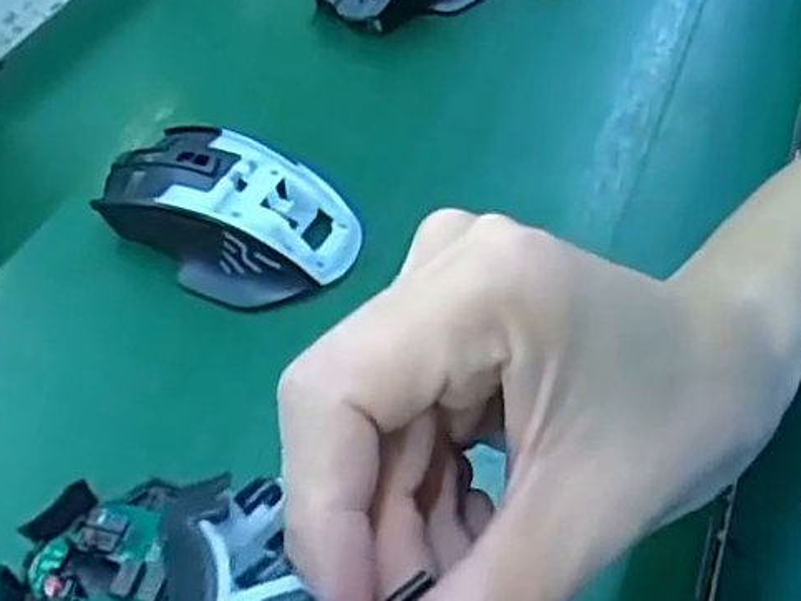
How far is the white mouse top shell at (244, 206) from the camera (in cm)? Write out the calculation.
Endpoints: (117, 157), (344, 278)
Actual span ≈ 11.3 cm
Span in the image = sqrt((344 - 117)^2 + (278 - 157)^2) = 257 px
Focal length ≈ 990 px
Depth = focal length * actual span / span in the image = 990 * 11.3 / 257 = 43.5 cm
